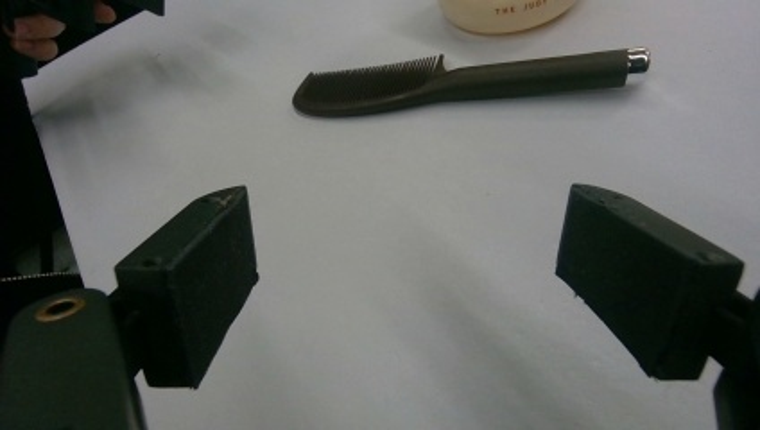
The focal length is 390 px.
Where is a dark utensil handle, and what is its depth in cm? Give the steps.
Position in the image: (594, 70)
Edge pixels: (538, 59), (542, 93)
Size in the image = √((542 - 538)² + (93 - 59)²) = 34 px
Physical size ≈ 1.9 cm
Depth = focal length · physical size / size in the image = 390 · 1.9 / 34 = 21.8 cm
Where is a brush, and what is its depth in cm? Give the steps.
Position in the image: (370, 90)
Edge pixels: (294, 97), (650, 58)
Size in the image = √((650 - 294)² + (97 - 58)²) = 358 px
Physical size ≈ 21.4 cm
Depth = focal length · physical size / size in the image = 390 · 21.4 / 358 = 23.3 cm
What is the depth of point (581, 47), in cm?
23.9
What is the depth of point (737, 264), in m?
0.07
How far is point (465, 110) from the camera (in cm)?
23.2
